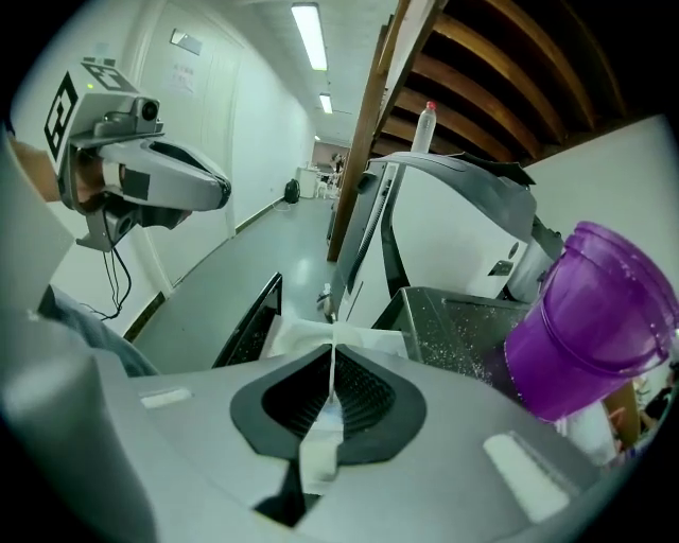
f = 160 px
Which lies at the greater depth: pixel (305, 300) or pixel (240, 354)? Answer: Pixel (305, 300) is further away.
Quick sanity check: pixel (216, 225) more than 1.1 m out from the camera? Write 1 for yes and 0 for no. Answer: 1
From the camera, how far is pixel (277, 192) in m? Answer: Estimated at 3.1 m.
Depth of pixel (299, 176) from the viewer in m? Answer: 3.8 m from the camera.
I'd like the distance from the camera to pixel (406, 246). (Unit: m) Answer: 0.4 m, roughly.
